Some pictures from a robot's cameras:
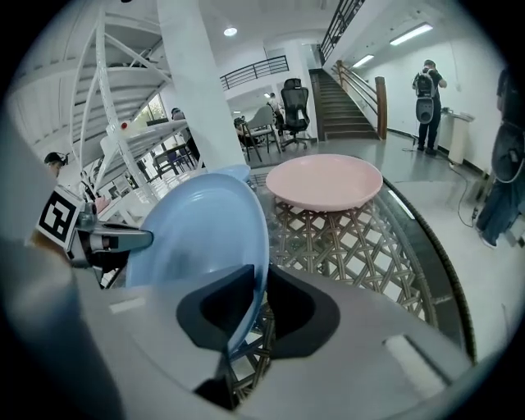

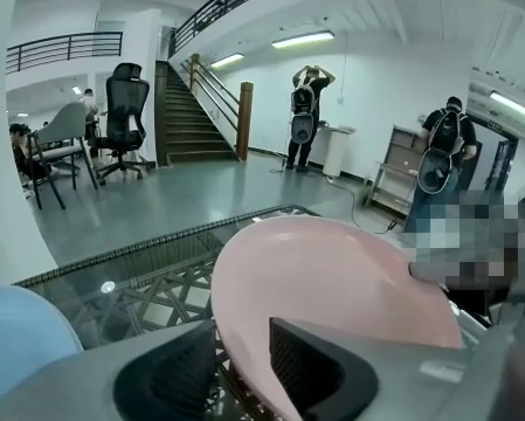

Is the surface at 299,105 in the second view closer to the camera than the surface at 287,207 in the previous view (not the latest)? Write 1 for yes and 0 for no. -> 0
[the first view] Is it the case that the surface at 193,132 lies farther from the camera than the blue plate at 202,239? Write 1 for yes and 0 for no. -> 1
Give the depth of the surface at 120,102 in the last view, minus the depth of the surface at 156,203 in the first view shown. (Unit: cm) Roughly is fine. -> 70 cm
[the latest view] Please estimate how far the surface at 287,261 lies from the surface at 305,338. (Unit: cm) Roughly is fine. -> roughly 11 cm
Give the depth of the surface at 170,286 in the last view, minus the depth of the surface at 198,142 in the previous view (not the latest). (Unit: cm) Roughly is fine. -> -57 cm
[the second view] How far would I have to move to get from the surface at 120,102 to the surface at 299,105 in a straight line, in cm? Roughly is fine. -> roughly 216 cm
